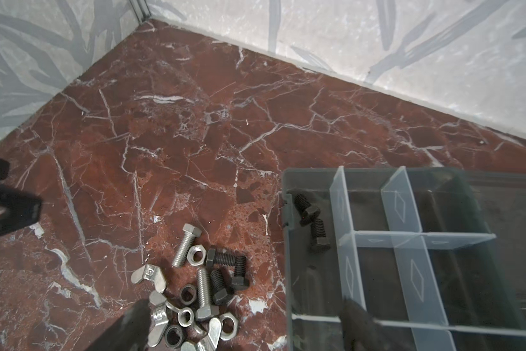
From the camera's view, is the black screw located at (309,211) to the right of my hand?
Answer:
yes
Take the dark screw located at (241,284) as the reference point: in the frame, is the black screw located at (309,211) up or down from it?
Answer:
up
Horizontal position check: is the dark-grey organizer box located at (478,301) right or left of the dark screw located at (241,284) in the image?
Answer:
right
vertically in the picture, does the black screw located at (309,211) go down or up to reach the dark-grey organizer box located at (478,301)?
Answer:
down
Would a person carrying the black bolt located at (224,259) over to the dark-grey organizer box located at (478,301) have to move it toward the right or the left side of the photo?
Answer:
right
